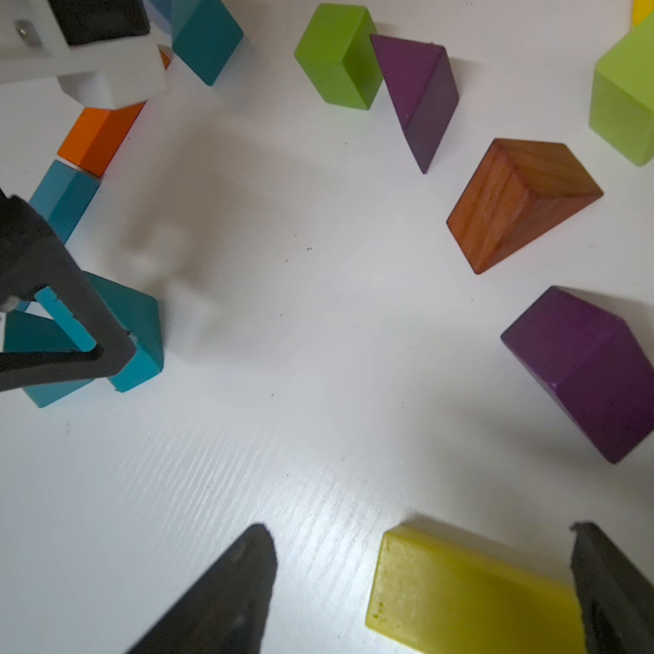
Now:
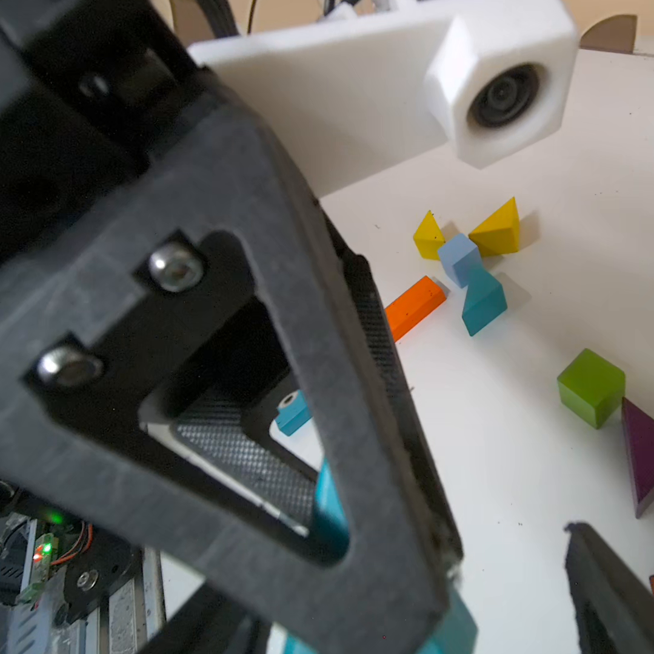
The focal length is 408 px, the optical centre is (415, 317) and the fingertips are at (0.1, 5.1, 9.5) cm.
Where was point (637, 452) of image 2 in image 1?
[392, 85]
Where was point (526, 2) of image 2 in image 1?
out of view
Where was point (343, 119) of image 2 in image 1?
out of view
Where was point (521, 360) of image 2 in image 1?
[273, 83]
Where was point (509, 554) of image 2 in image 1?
[302, 283]
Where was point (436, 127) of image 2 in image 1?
out of view
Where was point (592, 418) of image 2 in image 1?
[356, 95]
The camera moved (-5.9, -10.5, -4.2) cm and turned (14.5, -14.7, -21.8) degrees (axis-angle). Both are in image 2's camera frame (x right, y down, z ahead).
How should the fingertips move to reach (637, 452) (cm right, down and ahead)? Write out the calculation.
Match in image 1: (392, 85)
Lens distortion: small, but non-square pixels can throw off triangulation
Depth by eye ~ 22.4 cm
Right of the camera ~ 12.2 cm
Down from the camera ~ 6.9 cm
From the fingertips = (right, down, depth) - fingertips = (12.2, 6.9, 22.4) - (0.1, 5.1, 9.5) = (12.1, 1.8, 12.9) cm
Between the fingers? no
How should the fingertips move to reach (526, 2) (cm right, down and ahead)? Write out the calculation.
Match in image 1: out of view, so can't triangulate
Depth by eye ~ 9.0 cm
Right of the camera ~ 2.5 cm
Down from the camera ~ -6.5 cm
From the fingertips = (right, down, depth) - fingertips = (2.5, -6.5, 9.0) - (0.1, 5.1, 9.5) = (2.4, -11.6, -0.5) cm
Between the fingers? no
